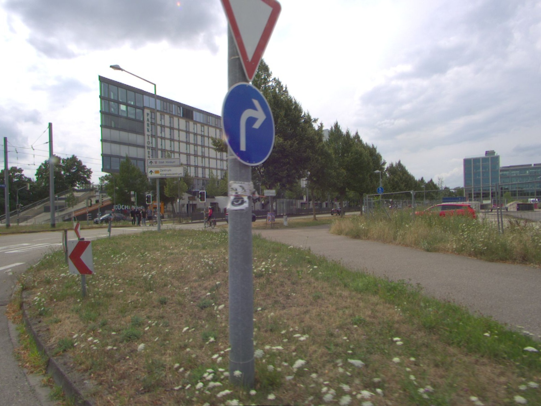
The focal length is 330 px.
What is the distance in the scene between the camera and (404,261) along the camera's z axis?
29.1 ft

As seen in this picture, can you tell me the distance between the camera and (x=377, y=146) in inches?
2237

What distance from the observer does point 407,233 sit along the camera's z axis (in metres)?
12.5

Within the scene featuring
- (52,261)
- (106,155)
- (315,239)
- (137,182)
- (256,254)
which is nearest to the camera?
(52,261)

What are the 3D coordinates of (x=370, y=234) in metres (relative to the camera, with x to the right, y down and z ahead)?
(4.25, 1.32, 14.30)

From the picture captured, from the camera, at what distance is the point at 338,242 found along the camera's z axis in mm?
13797

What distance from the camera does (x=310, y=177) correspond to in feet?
130

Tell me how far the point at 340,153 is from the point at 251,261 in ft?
132

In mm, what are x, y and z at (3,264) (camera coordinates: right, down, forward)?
(-7486, 1654, 8998)

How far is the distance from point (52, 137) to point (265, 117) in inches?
1233

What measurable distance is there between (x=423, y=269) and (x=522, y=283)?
195 cm

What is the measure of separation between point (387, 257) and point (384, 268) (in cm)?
159

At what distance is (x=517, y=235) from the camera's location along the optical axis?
9309 millimetres

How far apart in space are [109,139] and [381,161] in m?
55.0

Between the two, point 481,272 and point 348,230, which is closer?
point 481,272

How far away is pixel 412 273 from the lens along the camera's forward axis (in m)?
7.37

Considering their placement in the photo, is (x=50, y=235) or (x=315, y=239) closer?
(x=315, y=239)

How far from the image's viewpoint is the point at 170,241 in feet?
50.2

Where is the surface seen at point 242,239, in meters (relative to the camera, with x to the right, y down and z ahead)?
(-1.19, 1.51, 14.20)

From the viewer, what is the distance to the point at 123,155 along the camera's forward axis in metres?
72.7

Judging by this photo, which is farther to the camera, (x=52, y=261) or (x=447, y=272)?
(x=52, y=261)

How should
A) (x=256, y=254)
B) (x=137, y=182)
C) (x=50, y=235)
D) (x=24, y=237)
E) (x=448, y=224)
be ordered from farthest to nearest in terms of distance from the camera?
(x=137, y=182)
(x=50, y=235)
(x=24, y=237)
(x=448, y=224)
(x=256, y=254)

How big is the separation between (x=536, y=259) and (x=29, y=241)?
20.2 m
